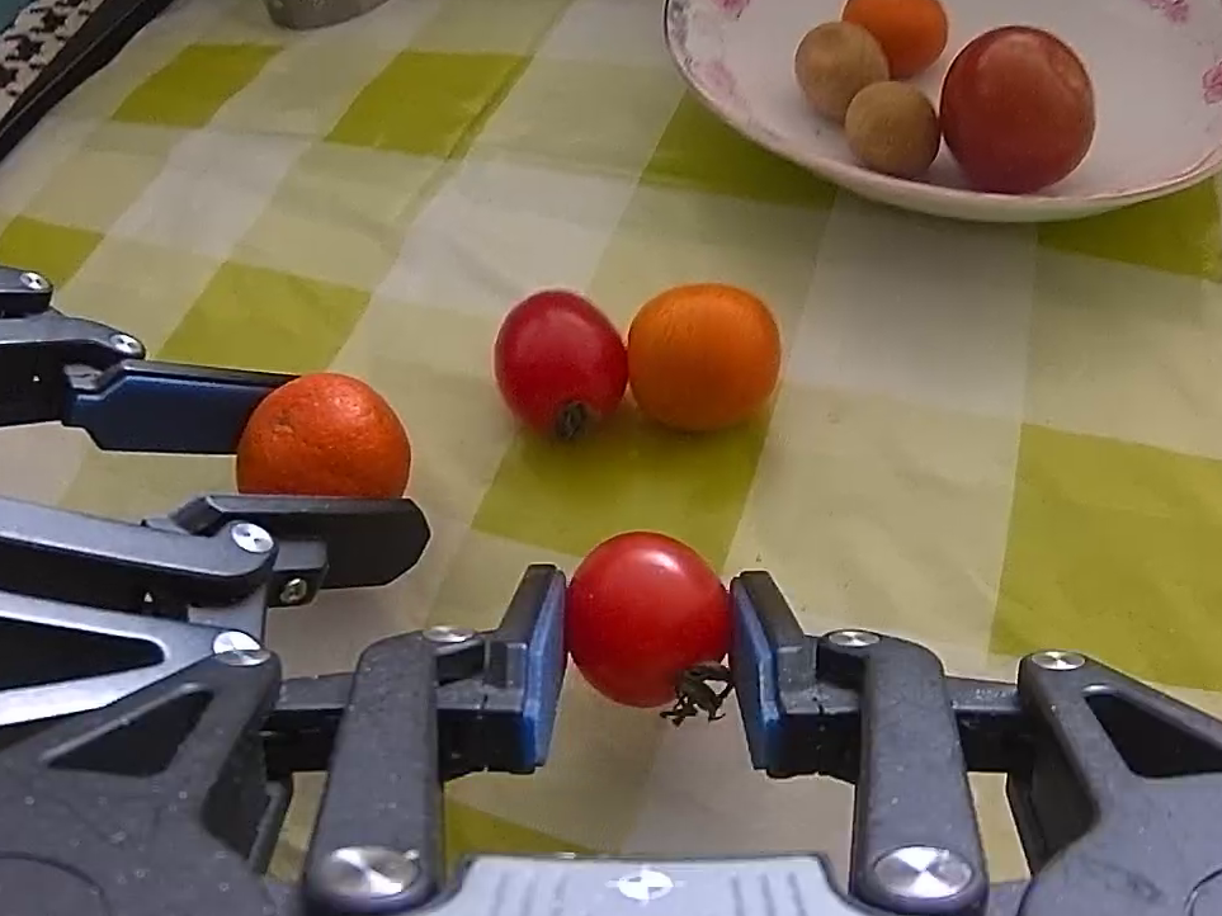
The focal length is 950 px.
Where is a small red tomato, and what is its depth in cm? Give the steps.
Pixel: (645, 615)
Opposite edges: (580, 670), (706, 562)
Size in pixels = sqrt((706 - 580)^2 + (670 - 562)^2) = 166 px
True size: about 2.5 cm
Depth = focal length * true size / size in pixels = 950 * 2.5 / 166 = 14.3 cm
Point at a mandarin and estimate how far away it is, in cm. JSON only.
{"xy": [325, 438], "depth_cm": 17.1}
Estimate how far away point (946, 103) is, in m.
0.226
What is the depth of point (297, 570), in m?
0.147
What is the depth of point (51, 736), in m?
0.064
